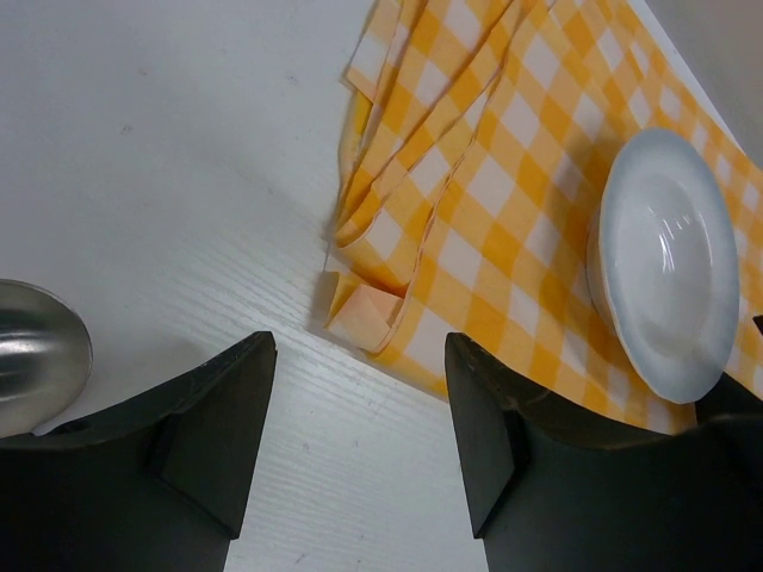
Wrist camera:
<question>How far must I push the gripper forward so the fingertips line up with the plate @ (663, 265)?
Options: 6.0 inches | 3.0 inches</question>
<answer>6.0 inches</answer>
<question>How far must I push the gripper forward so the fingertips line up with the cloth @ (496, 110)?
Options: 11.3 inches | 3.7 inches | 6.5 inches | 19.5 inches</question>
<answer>6.5 inches</answer>
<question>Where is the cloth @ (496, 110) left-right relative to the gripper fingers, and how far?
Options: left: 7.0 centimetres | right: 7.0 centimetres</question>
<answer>right: 7.0 centimetres</answer>
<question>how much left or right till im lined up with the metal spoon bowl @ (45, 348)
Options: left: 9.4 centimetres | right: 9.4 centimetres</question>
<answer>left: 9.4 centimetres</answer>
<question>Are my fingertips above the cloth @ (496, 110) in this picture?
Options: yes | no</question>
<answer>no</answer>
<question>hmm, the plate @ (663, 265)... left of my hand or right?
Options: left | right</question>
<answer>right</answer>
